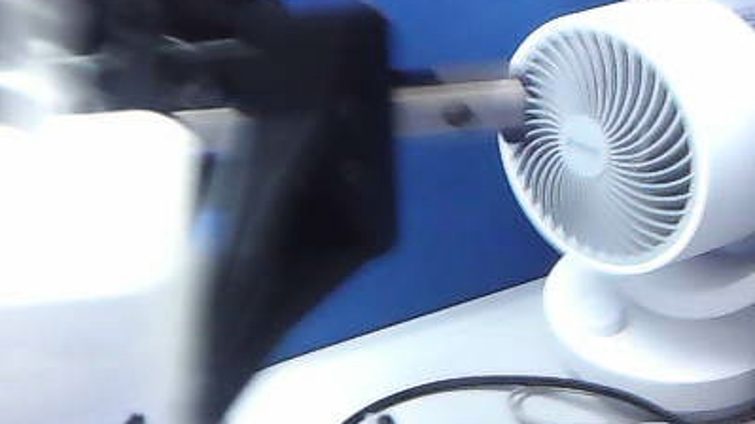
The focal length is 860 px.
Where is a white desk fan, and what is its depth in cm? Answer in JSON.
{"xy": [665, 152], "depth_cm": 58.5}
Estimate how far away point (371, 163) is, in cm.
17.6
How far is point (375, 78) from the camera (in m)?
0.176
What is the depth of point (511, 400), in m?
0.694
